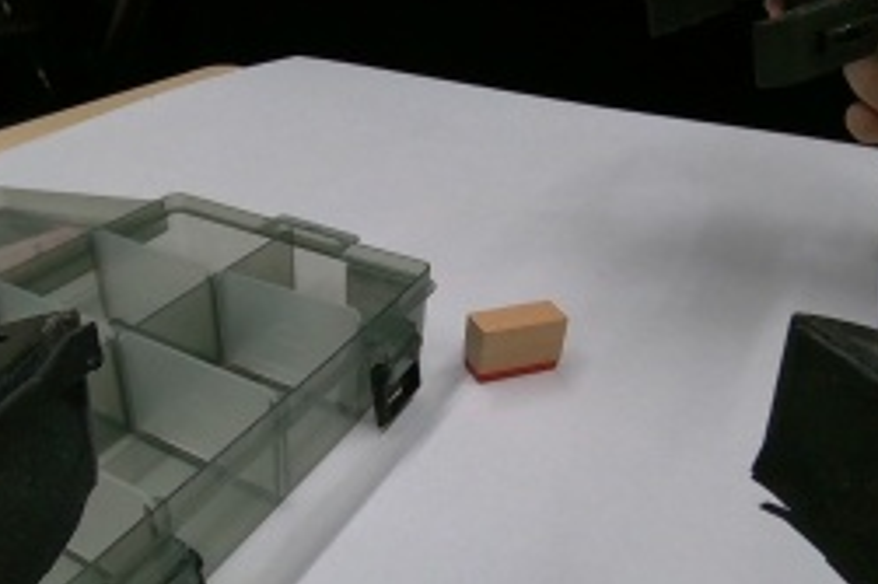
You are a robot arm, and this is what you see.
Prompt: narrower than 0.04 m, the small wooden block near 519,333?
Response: yes

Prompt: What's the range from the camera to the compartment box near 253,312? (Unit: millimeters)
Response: Roughly 277 mm.

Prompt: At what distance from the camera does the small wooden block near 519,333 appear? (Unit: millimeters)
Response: Somewhere near 287 mm.

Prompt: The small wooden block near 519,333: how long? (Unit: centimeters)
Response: Best guess, 3.9 cm.

